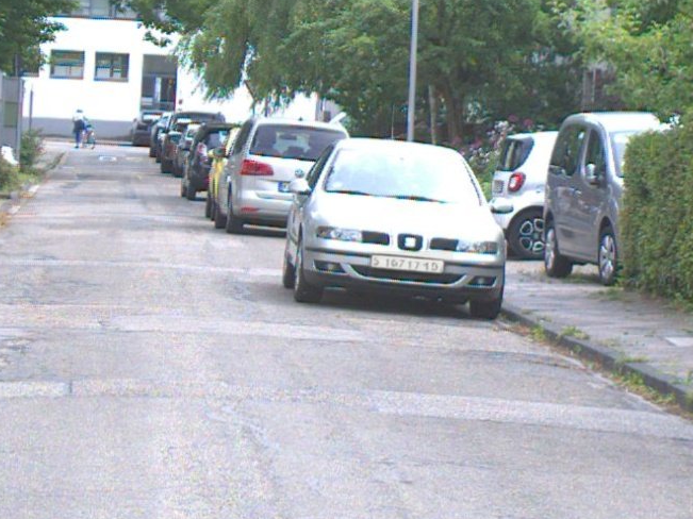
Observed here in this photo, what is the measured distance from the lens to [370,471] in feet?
51.7

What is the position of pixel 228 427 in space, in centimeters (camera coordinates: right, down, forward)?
(-57, 80, 1760)

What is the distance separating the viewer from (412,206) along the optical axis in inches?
1187

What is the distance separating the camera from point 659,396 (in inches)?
873

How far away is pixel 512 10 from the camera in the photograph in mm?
60974

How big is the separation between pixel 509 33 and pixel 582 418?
138 feet

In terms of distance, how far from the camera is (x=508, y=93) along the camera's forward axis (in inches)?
2763

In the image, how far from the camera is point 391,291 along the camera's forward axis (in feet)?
105

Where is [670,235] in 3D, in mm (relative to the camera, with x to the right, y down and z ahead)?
(3000, -222, 34123)

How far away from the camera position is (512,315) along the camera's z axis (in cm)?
3007

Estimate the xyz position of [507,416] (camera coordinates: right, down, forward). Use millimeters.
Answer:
(843, 819, 19301)

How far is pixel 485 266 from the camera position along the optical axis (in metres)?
30.2

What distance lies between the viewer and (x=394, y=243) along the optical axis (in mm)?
30155
